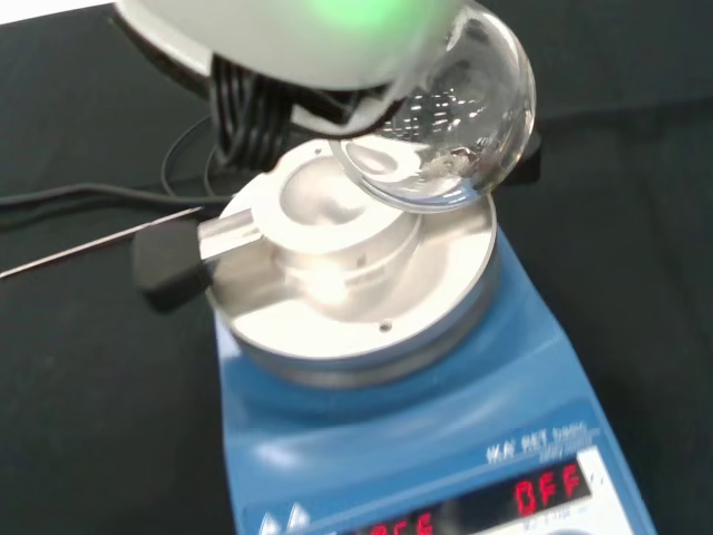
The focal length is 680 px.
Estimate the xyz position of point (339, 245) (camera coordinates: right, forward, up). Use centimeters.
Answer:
(-0.9, 29.0, 1.0)

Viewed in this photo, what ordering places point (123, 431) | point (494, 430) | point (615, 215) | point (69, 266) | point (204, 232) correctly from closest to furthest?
point (494, 430), point (204, 232), point (123, 431), point (615, 215), point (69, 266)

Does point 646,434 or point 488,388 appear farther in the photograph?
point 646,434

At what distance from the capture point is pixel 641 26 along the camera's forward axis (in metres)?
0.566

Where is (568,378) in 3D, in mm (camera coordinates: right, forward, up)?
(88, 289, -46)

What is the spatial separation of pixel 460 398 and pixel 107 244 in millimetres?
314

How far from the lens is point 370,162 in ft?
0.866

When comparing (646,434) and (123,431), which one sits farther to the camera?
(123,431)

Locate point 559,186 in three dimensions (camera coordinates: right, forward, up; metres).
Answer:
(0.134, 0.458, 0.055)

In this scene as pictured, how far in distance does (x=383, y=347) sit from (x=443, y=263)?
50 mm

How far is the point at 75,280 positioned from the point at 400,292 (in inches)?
11.03

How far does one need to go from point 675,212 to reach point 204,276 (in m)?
0.294

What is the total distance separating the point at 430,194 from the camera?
0.859 feet

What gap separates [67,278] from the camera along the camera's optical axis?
481 mm

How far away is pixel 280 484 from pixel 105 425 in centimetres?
15.3

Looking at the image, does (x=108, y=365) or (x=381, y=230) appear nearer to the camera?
(x=381, y=230)

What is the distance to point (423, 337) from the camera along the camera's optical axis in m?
0.289

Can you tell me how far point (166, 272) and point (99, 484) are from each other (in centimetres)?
14.4

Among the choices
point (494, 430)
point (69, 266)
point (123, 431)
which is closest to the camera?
point (494, 430)

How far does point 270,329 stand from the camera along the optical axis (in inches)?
11.76

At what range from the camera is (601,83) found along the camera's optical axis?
525mm

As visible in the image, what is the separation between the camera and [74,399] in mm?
409

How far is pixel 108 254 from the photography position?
1.606 ft
